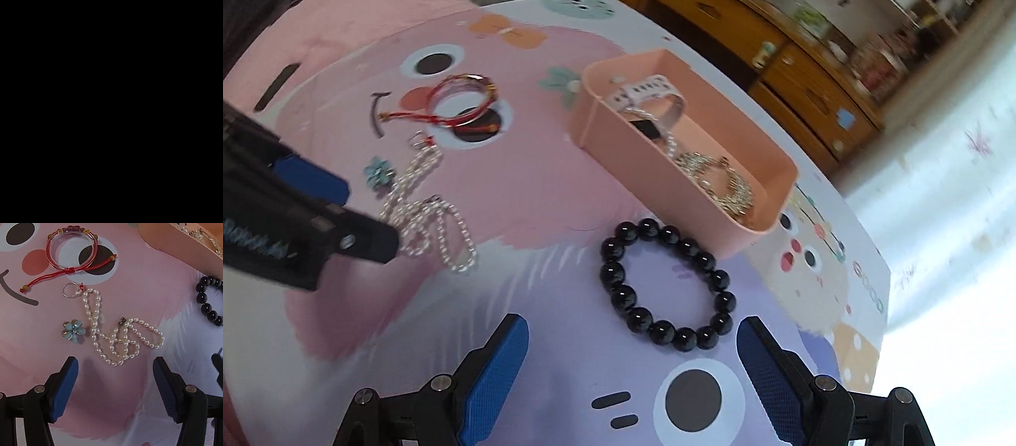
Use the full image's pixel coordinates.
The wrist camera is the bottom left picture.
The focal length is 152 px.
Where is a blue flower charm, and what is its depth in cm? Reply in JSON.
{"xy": [73, 330], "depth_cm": 13.2}
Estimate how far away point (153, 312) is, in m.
0.168
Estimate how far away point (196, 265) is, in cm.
19.1
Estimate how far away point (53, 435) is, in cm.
11.6
